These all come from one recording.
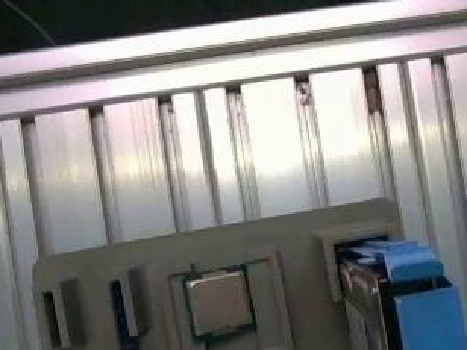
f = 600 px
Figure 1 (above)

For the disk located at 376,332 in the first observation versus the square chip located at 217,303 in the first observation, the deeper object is the square chip.
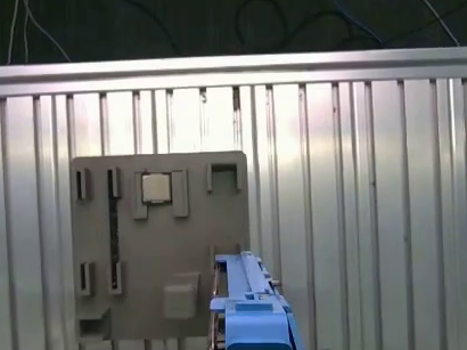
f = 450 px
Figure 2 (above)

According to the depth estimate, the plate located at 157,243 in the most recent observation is 53.5 cm from the camera.
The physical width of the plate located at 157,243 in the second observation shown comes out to 20.8 cm.
